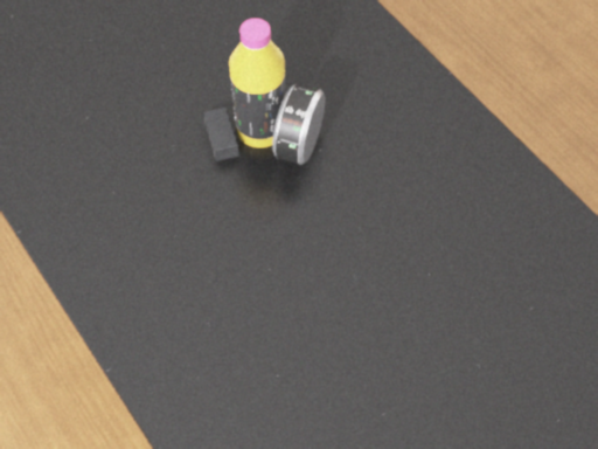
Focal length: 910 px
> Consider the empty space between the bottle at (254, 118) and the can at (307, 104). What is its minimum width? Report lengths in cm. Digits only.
0.5
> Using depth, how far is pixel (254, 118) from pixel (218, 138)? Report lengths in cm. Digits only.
5.2
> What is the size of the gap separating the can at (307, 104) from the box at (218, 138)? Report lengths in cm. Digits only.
4.3
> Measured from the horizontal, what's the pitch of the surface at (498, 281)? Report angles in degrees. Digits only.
0
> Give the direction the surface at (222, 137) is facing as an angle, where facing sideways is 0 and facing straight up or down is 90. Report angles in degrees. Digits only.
90
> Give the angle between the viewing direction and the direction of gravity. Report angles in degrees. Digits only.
30
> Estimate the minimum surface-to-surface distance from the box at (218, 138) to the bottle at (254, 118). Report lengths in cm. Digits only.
0.6
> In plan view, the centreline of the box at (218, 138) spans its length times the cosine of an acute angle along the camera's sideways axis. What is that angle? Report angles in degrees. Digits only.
74
